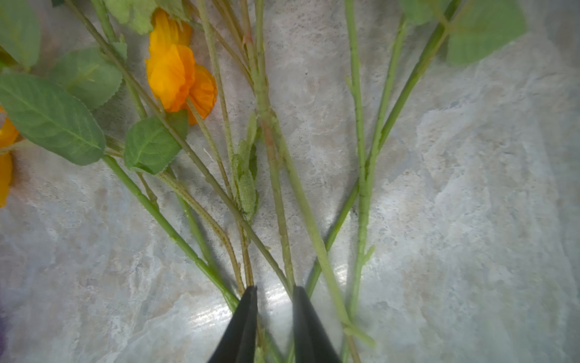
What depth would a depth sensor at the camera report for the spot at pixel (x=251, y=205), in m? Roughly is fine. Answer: The camera is separated from the spot at pixel (x=251, y=205) by 0.13 m.
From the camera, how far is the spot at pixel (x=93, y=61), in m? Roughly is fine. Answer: The camera's distance to the spot at pixel (x=93, y=61) comes out to 0.13 m.
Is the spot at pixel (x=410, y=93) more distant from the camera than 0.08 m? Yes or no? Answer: yes
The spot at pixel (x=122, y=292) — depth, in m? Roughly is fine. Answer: The spot at pixel (x=122, y=292) sits 0.16 m from the camera.
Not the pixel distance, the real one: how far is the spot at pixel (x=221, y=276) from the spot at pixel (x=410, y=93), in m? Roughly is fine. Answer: The distance of the spot at pixel (x=221, y=276) from the spot at pixel (x=410, y=93) is about 0.18 m.
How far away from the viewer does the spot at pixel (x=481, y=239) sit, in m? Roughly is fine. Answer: The depth of the spot at pixel (x=481, y=239) is 0.14 m.
